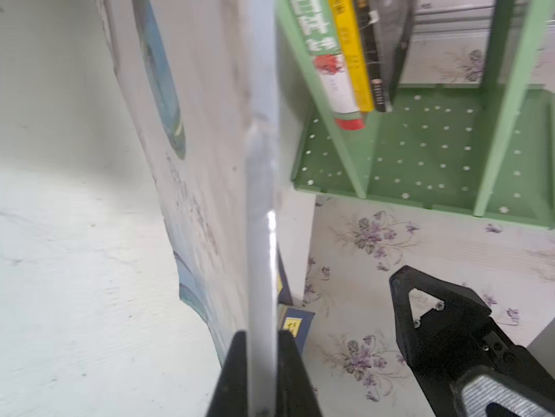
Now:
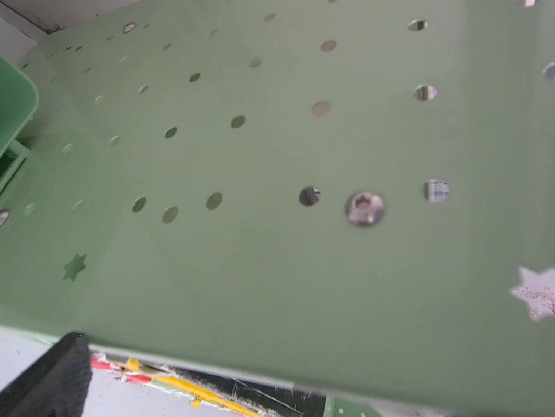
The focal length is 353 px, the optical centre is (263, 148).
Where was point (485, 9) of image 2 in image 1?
out of view
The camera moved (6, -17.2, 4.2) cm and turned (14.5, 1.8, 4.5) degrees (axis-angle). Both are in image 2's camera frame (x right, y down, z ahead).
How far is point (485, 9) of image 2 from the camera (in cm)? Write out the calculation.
Same point in image 1: out of view, so can't triangulate
Depth ≈ 10.7 cm
